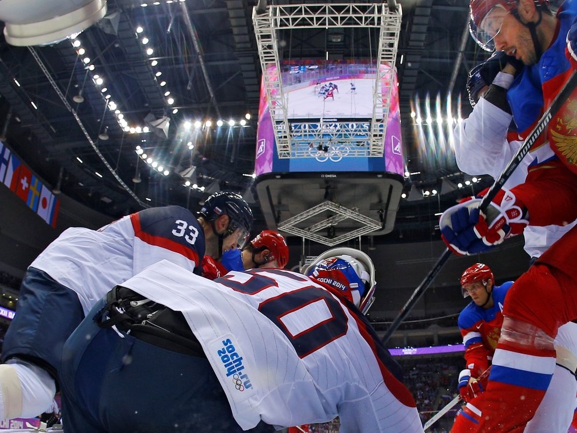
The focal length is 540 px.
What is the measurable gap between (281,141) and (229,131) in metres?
7.70

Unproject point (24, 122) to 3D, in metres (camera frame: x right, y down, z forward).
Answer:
(-7.22, -2.59, 15.30)

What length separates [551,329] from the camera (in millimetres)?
1495

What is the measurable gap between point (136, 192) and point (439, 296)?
12.9m

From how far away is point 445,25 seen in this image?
12914 mm

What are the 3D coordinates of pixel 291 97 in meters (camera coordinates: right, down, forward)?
(0.06, -2.29, 10.30)

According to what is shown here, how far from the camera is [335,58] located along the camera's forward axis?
13814mm

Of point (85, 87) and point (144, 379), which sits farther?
point (85, 87)

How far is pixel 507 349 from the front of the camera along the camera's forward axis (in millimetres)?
1490

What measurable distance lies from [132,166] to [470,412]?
55.9ft

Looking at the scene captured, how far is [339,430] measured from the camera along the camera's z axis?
5.45 feet

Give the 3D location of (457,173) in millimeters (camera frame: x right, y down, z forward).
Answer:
(5723, -1446, 17768)

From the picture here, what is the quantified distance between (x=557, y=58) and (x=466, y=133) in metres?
0.47

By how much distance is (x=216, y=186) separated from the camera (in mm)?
18066

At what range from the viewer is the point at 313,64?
426 inches

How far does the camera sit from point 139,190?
1949cm

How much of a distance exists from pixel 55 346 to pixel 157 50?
1221 cm

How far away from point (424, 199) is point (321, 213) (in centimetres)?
1022

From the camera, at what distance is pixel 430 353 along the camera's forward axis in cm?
2044

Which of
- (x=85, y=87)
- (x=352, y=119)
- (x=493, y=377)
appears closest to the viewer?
(x=493, y=377)

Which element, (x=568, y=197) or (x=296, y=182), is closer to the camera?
(x=568, y=197)

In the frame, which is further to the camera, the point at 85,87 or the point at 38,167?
the point at 38,167

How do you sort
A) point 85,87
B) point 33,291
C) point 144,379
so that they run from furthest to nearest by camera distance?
point 85,87
point 33,291
point 144,379
